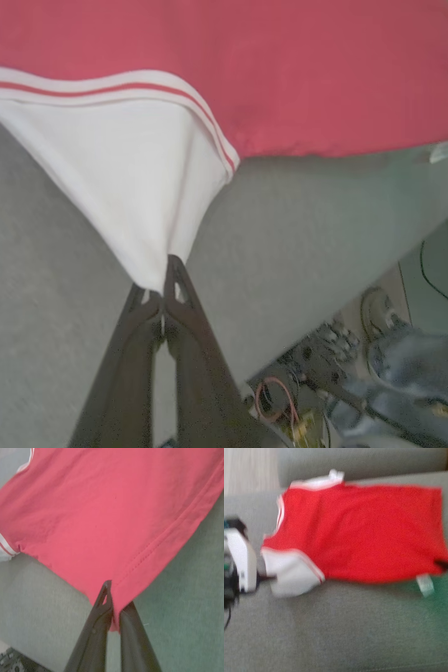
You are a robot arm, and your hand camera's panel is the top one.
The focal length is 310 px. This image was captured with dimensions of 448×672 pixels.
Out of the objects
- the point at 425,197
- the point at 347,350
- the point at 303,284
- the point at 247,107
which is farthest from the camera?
the point at 347,350

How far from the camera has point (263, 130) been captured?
0.239m

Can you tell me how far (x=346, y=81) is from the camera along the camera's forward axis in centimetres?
28.0

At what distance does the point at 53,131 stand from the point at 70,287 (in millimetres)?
90

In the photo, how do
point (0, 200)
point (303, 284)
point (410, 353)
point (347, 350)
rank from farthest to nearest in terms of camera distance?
1. point (410, 353)
2. point (347, 350)
3. point (303, 284)
4. point (0, 200)

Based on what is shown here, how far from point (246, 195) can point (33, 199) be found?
15.1cm

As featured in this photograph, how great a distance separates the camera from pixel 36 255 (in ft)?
0.513

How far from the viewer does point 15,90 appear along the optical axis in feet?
0.446

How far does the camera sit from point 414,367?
2.704ft

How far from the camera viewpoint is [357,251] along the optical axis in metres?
0.343

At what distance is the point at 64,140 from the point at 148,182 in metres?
0.048

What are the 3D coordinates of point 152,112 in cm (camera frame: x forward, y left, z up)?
(15.9, 3.8, 5.9)

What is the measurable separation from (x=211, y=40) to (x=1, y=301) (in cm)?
21.7

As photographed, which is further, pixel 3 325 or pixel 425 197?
pixel 425 197

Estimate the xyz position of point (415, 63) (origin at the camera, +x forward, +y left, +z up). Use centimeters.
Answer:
(30.7, -16.9, 14.3)

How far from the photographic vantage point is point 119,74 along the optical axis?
159 mm

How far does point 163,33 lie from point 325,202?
19.9 cm

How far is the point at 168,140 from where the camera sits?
15.5 centimetres

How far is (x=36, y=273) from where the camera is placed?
156 millimetres

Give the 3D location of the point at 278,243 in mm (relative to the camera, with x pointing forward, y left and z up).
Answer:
(268, -44, -17)

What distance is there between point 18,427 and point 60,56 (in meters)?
0.216

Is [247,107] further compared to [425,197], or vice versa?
[425,197]

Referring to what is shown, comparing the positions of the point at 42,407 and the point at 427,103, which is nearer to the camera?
the point at 42,407
